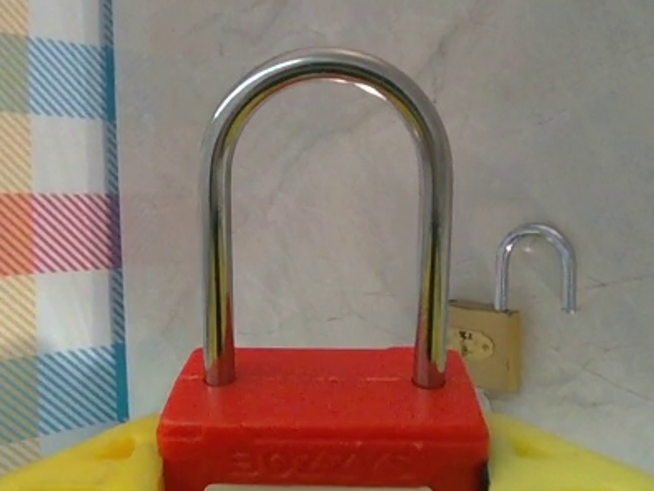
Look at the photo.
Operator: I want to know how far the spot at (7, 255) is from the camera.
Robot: about 26.8 in
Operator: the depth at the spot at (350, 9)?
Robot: about 16.2 in
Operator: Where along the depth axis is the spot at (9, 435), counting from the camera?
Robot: about 26.8 in
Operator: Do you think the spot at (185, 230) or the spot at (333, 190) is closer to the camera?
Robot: the spot at (333, 190)
